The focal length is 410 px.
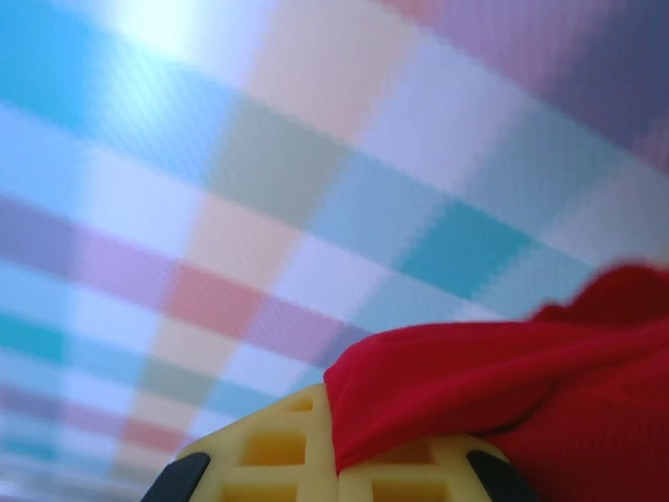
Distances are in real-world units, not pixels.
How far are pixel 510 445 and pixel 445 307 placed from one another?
1.121 feet

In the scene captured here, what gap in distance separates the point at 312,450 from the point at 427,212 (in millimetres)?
283

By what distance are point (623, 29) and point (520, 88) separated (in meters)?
0.06

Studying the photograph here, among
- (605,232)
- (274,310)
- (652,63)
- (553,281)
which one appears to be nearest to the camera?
(652,63)

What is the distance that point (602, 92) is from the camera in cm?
26.0

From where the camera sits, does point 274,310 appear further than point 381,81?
Yes

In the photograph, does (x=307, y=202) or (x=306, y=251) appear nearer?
(x=307, y=202)

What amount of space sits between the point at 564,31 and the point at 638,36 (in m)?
0.04

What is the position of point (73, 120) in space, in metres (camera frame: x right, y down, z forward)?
(-0.185, -0.095, 0.293)

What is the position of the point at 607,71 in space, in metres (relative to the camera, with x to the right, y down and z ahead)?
(0.173, -0.112, 0.252)

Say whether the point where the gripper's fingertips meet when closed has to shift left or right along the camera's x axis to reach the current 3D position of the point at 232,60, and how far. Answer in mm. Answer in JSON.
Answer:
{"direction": "left", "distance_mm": 63}

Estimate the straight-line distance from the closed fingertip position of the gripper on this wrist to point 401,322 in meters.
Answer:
0.33

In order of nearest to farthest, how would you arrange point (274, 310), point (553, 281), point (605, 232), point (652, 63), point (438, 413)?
point (438, 413), point (652, 63), point (605, 232), point (553, 281), point (274, 310)

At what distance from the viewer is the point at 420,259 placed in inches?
14.23

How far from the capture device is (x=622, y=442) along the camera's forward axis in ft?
0.21

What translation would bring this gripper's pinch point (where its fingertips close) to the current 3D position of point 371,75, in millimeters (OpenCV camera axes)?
(25, -148, 170)

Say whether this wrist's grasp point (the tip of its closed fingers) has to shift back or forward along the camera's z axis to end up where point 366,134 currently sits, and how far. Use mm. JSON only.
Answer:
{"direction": "forward", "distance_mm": 196}

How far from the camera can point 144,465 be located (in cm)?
70.7

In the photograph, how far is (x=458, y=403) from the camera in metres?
0.07

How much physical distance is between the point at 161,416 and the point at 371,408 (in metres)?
0.60

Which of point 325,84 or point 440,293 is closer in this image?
point 325,84

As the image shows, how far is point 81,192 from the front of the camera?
33.4 cm

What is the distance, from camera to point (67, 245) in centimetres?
37.5

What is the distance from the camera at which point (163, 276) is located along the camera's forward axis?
1.291 feet

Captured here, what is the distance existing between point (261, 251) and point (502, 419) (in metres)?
0.31

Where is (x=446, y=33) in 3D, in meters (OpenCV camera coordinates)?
(0.070, -0.131, 0.244)

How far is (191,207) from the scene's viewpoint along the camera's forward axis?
1.111ft
